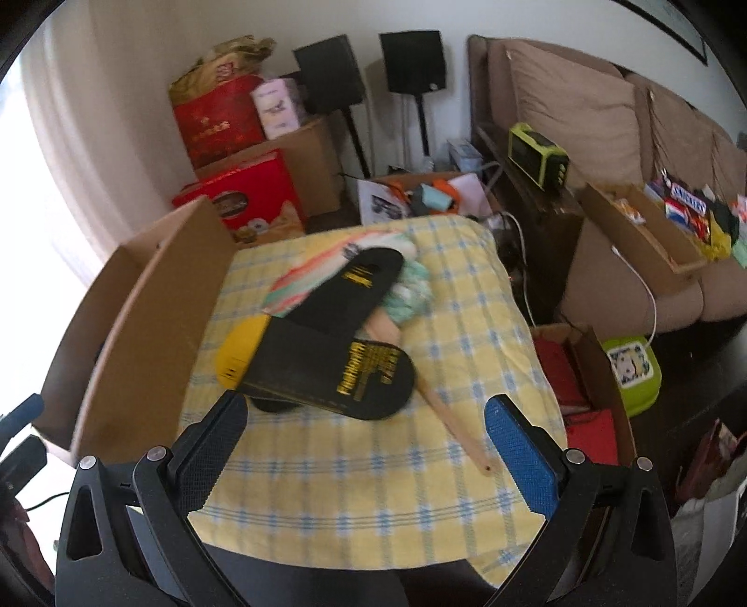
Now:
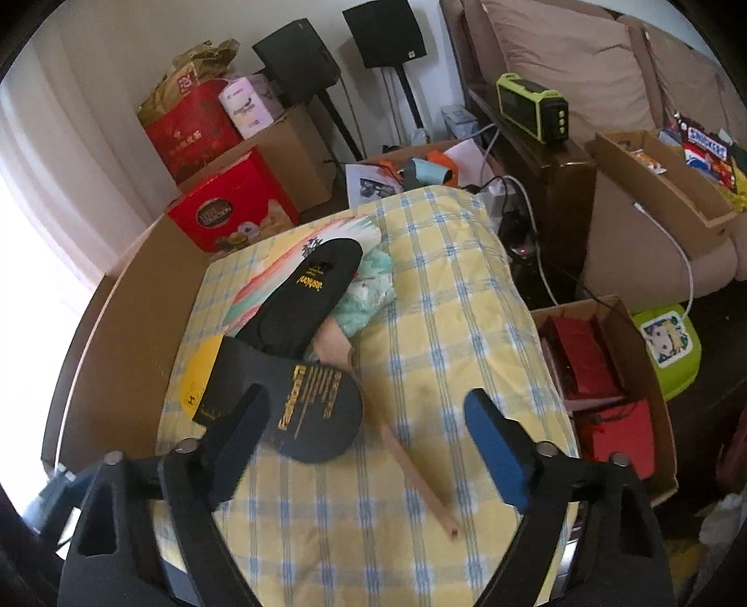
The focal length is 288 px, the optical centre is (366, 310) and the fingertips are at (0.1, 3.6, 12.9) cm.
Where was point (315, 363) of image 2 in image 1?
[370, 341]
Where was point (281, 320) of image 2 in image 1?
[332, 306]
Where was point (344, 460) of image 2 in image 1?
[396, 418]
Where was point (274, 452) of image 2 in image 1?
[329, 415]
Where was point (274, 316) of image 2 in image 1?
[323, 303]
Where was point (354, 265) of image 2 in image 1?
[396, 271]
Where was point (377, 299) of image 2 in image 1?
[419, 299]
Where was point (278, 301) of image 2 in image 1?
[325, 291]
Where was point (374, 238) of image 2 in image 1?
[411, 252]
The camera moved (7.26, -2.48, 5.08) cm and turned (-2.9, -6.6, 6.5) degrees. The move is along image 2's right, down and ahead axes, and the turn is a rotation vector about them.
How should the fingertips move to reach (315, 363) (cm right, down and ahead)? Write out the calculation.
Same point in image 1: (370, 341)
Lens distortion: small
Corrected for the turn = (370, 341) rotated by (2.9, 6.6, -6.5) degrees = (406, 324)
Disparity in x = 406 - 315 = 91 px
Pixels from centre = 406 - 366 = 40 px
Depth = (focal length × move right - pixels from centre × move ahead) / disparity = (288 × 7.26 - 40 × 5.08) / 91 = (2090.88 - 203.2) / 91 = 1887.68 / 91 = 20.7 cm
Right of the camera = (x - centre x) × depth / focal length = (315 - 366) × 20.7 / 288 = -3.7 cm
Down from the camera = (y - centre y) × depth / focal length = (363 - 310) × 20.7 / 288 = 3.8 cm
Offset = (right, down, depth) - fingertips = (-3.7, 3.8, 20.7) - (0.1, 3.6, 12.9) = (-3.8, 0.2, 7.8) cm
If I closed now, would that point be between the fingertips? no
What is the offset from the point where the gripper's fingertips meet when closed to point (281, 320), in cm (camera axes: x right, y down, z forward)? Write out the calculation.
Same point in image 1: (332, 306)
Lens distortion: small
Corrected for the turn = (332, 306) rotated by (2.9, 6.6, -6.5) degrees = (364, 293)
Disparity in x = 364 - 281 = 83 px
Pixels from centre = 364 - 366 = -2 px
Depth = (focal length × move right - pixels from centre × move ahead) / disparity = (288 × 7.26 - (-2) × 5.08) / 83 = (2090.88 - (-10.16)) / 83 = 2101.04 / 83 = 25.3 cm
Right of the camera = (x - centre x) × depth / focal length = (281 - 366) × 25.3 / 288 = -7.5 cm
Down from the camera = (y - centre y) × depth / focal length = (320 - 310) × 25.3 / 288 = 0.9 cm
Offset = (right, down, depth) - fingertips = (-7.5, 0.9, 25.3) - (0.1, 3.6, 12.9) = (-7.6, -2.7, 12.4) cm
If I closed now, would that point be between the fingertips? no
